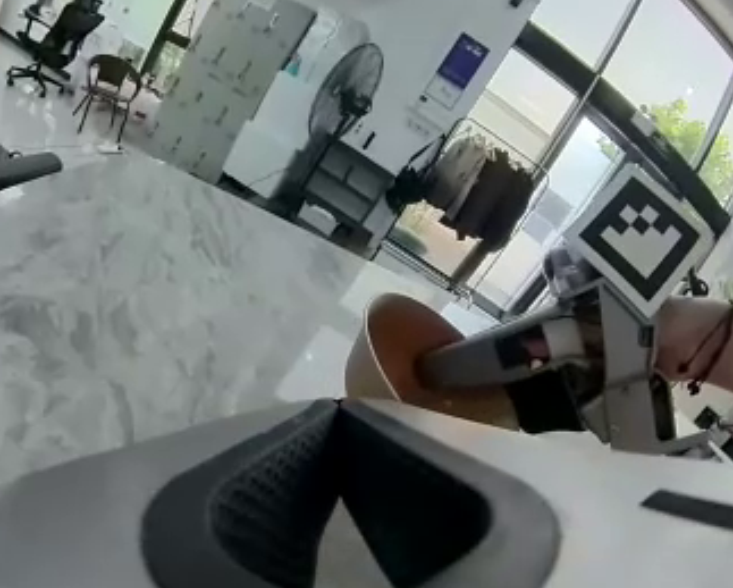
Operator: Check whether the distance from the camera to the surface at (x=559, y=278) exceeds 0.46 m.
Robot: no
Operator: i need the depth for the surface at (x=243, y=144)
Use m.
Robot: 2.533 m
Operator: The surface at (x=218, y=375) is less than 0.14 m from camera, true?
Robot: no
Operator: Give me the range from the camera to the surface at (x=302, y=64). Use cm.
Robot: 242.5 cm
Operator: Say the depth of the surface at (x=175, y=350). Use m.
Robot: 0.199 m
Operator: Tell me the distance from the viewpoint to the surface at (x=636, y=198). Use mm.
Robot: 161 mm
